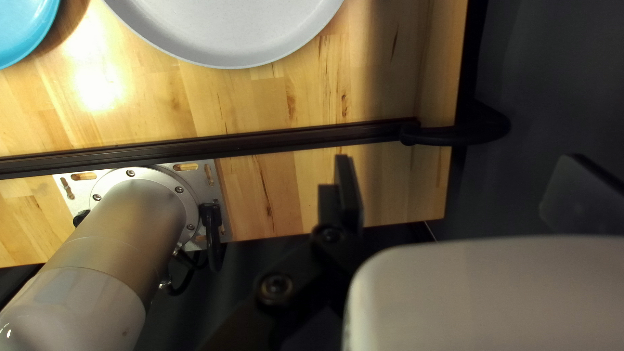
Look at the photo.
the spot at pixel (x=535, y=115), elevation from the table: 1.5 cm
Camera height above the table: 37.1 cm
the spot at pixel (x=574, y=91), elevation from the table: 5.1 cm
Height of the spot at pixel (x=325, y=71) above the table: 0.0 cm
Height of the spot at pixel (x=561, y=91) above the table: 3.8 cm
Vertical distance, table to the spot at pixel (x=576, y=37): 3.5 cm
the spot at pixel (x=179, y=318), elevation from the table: 2.3 cm
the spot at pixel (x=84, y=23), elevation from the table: 0.0 cm
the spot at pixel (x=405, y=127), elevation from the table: 2.7 cm
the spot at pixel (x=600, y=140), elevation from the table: 9.2 cm
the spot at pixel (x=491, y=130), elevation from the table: 4.4 cm
